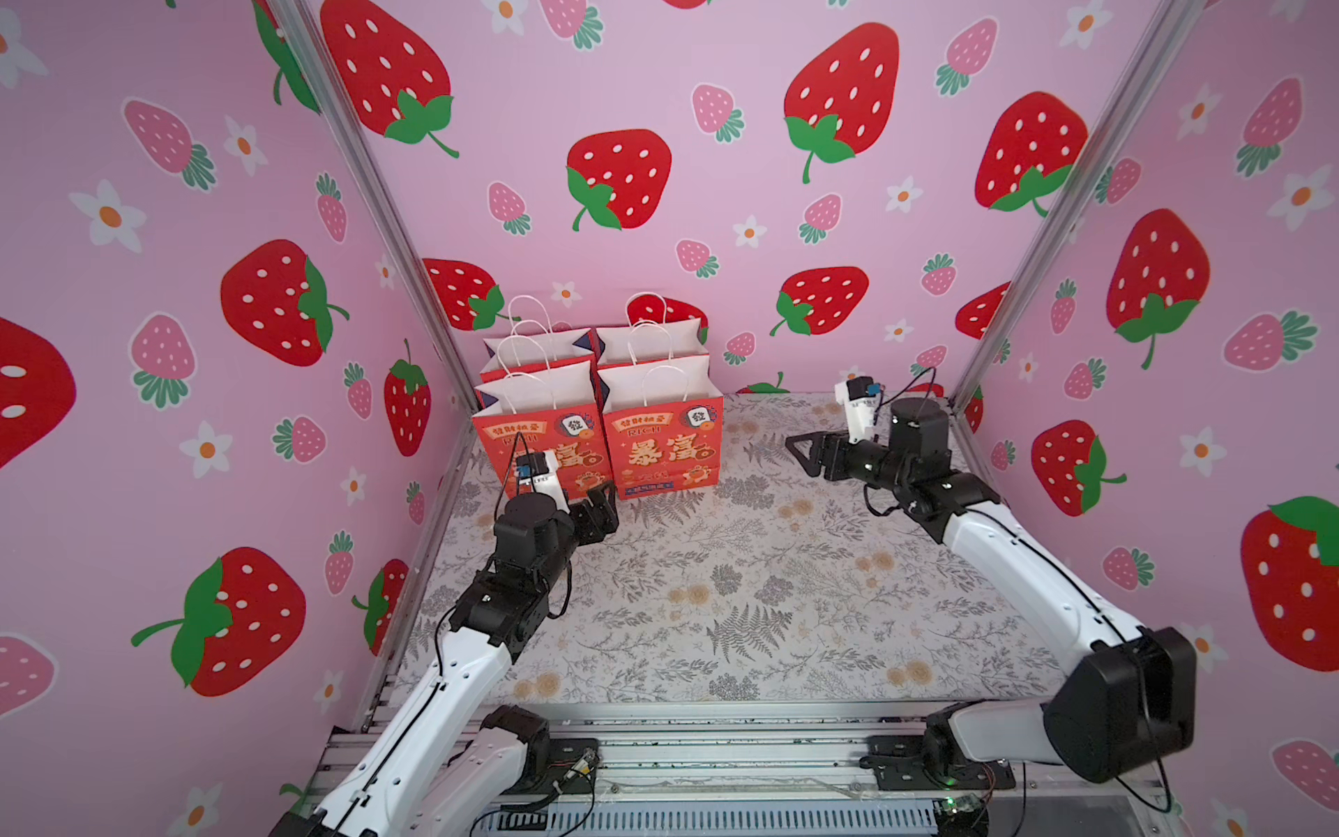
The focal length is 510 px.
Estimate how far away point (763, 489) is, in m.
1.079
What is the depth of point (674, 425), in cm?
91.1
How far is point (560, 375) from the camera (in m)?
0.928
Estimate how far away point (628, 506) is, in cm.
105.0
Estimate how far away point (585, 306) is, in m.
1.079
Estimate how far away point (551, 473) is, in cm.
67.3
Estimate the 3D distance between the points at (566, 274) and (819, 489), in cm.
68.1
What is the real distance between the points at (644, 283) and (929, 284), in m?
0.585
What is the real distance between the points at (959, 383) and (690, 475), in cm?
71.4
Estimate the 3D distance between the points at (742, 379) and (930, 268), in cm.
45.6
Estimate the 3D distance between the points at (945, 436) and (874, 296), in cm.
55.0
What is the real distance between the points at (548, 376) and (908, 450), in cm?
61.9
